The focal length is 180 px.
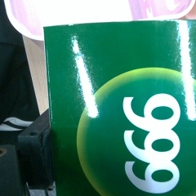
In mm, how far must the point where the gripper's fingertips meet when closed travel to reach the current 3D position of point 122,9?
207

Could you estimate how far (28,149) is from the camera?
6.9cm

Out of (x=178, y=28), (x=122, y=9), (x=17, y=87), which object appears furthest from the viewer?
(x=17, y=87)

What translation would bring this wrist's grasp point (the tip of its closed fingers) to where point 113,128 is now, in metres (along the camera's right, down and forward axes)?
(-0.021, 0.005, -0.042)

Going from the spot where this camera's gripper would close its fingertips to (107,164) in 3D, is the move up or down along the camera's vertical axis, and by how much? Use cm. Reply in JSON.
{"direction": "down", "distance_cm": 2.0}

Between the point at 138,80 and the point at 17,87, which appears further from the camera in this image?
the point at 17,87

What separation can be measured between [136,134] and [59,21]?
23.9 cm

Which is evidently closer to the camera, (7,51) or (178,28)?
(178,28)

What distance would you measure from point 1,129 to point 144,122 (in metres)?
0.416

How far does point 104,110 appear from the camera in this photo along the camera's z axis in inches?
2.64

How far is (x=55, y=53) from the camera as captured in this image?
0.224 ft

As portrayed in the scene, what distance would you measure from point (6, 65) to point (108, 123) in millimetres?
271

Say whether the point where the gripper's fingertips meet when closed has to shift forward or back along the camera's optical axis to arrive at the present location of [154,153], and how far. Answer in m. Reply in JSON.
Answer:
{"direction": "back", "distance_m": 0.044}

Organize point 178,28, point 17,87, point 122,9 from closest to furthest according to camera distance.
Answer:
point 178,28 → point 122,9 → point 17,87

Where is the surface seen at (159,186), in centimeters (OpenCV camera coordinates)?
(2.4, 3.5, 6.7)

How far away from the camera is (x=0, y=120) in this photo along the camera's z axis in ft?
1.276

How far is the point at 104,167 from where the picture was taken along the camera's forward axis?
0.230ft

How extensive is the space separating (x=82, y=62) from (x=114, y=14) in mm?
228

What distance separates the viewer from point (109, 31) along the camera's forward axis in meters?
0.063

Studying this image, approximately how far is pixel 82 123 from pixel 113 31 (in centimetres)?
3.6

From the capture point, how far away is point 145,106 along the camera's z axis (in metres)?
0.064

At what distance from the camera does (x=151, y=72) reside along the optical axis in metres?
0.062

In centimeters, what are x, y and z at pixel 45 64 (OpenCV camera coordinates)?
(-7.5, -4.8, 27.3)

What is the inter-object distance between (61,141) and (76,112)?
14 millimetres

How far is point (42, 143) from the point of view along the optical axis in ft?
0.227

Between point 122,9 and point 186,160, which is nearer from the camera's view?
point 186,160

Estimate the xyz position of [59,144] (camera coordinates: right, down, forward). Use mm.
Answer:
(-14, 18, 73)
